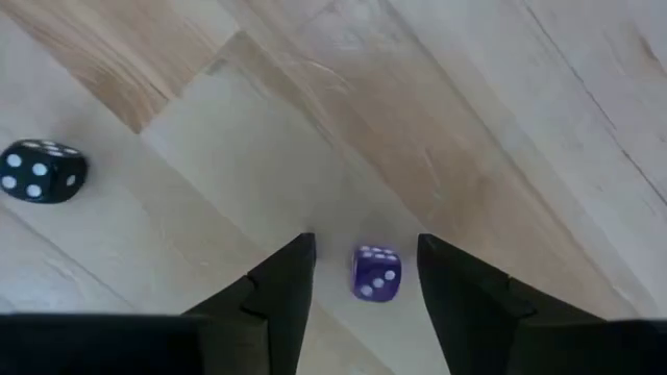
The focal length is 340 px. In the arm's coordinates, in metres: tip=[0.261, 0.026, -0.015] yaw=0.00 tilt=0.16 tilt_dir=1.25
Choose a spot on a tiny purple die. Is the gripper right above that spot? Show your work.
Tiny purple die: pixel (376, 273)
Spot straight below the gripper: (367, 246)
Offset right in the image ≈ 0.002 m
Offset up in the image ≈ -0.006 m
Image right, in the arm's axes = (cos(yaw), sin(yaw)) = (cos(0.00), sin(0.00)) = (1.000, 0.000)
Image up, in the arm's axes = (-sin(yaw), cos(yaw)) = (0.000, 1.000)
Move = offset right × image right + offset up × image up = 0.002 × (1.000, 0.000) + (-0.006) × (0.000, 1.000) = (0.002, -0.006) m
Target = tip + move = (0.261, 0.026) + (0.002, -0.006) = (0.263, 0.020) m
Distance to move = √(0.002² + (-0.006)²) = 0.006 m
Lined up (within 0.02 m)? 0.006 < 0.02, so yes
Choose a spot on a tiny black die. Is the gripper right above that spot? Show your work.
Tiny black die: pixel (39, 171)
Spot straight below the gripper: (367, 246)
Offset right in the image ≈ -0.086 m
Offset up in the image ≈ 0.027 m
Image right, in the arm's axes = (cos(yaw), sin(yaw)) = (cos(0.00), sin(0.00)) = (1.000, 0.000)
Image up, in the arm's axes = (-sin(yaw), cos(yaw)) = (0.000, 1.000)
Move = offset right × image right + offset up × image up = -0.086 × (1.000, 0.000) + 0.027 × (0.000, 1.000) = (-0.086, 0.027) m
Target = tip + move = (0.261, 0.026) + (-0.086, 0.027) = (0.175, 0.053) m
Distance to move = √((-0.086)² + 0.027²) = 0.090 m
Lined up (within 0.02 m)? 0.090 ≥ 0.02, so no
